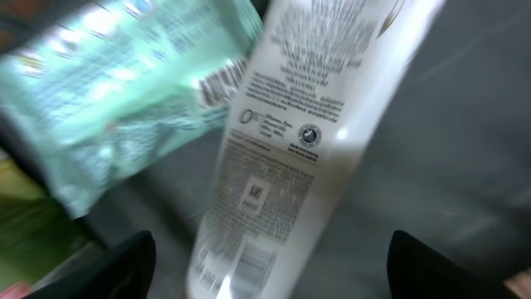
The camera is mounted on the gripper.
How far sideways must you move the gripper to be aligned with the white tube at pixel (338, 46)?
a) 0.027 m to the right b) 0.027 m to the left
a
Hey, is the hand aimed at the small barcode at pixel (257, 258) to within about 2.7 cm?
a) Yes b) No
a
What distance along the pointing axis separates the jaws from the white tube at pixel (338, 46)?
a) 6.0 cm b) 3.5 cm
b
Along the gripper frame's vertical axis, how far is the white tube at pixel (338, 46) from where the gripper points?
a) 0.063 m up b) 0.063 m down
a
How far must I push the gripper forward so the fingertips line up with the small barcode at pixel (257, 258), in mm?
6 mm.
